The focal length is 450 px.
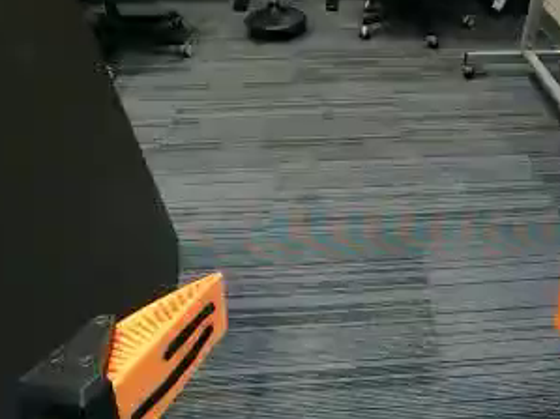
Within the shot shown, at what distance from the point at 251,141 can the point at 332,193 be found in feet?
1.447

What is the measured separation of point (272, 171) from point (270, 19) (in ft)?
3.879

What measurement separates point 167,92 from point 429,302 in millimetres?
1499

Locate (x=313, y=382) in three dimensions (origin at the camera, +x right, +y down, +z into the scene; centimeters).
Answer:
(8.1, 38.8, 103.0)

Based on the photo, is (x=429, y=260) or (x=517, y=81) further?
(x=517, y=81)

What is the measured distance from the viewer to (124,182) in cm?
98.3

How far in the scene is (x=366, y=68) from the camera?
6.765 feet

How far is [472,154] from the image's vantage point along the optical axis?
4.974ft

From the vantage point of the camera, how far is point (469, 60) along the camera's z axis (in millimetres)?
1880

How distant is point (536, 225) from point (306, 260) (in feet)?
2.330

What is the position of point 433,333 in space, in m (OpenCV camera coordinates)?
(0.376, 0.306, 1.055)

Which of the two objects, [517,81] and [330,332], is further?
[517,81]

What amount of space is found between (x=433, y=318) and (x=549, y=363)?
11.34 inches

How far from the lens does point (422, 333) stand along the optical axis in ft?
3.481

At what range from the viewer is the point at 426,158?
1537 millimetres

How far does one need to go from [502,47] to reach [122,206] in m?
2.005

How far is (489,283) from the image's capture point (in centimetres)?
112.5

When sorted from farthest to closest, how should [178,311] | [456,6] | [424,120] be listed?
[456,6] → [424,120] → [178,311]

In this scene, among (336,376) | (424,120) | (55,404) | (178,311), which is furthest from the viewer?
(424,120)

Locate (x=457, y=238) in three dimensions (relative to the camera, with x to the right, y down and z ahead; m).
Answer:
(0.527, 0.087, 1.252)

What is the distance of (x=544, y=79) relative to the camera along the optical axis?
1617 mm

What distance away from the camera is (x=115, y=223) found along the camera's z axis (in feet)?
2.984

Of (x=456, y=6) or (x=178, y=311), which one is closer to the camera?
(x=178, y=311)
